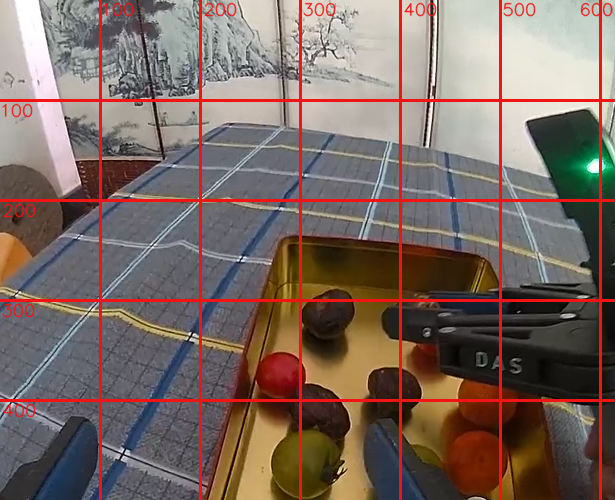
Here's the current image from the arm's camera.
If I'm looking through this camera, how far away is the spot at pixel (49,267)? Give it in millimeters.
368 millimetres

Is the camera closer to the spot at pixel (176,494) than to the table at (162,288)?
yep

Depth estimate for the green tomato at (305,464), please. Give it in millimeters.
181 millimetres

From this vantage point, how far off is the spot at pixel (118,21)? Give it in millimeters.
1177 millimetres

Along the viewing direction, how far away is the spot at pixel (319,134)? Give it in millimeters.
730 millimetres

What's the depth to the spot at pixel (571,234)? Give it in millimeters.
476 millimetres

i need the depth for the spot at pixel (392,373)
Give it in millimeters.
239 millimetres

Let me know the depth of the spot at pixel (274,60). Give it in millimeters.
1180 millimetres

